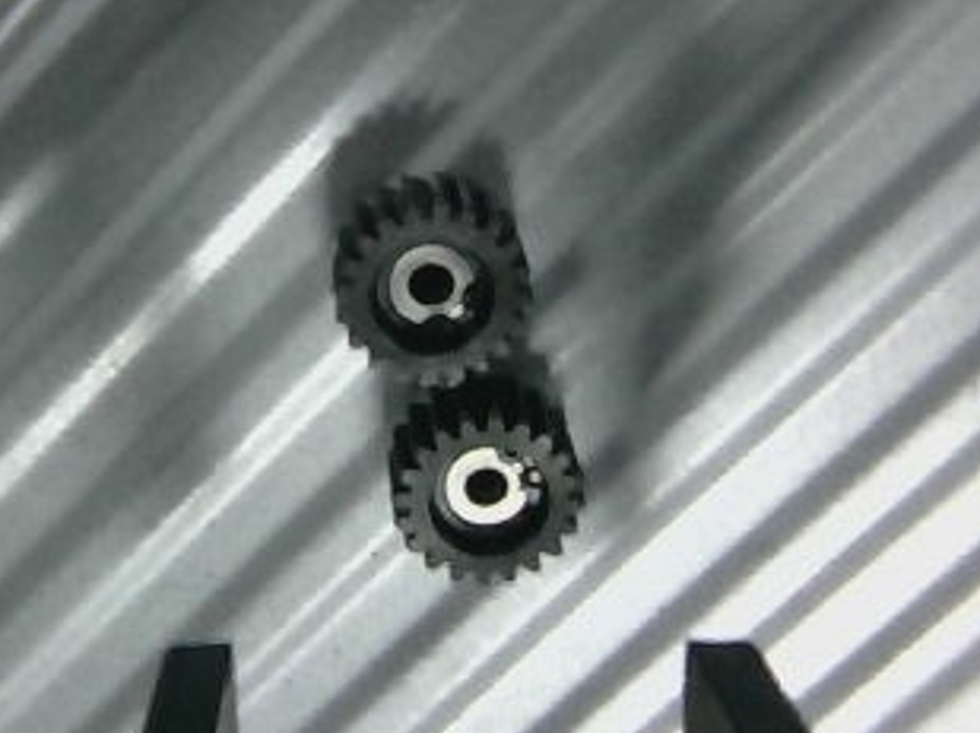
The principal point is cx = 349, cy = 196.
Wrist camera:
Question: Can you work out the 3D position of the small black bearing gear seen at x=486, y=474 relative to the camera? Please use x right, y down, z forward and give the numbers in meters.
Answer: (0.015, 0.031, 0.165)

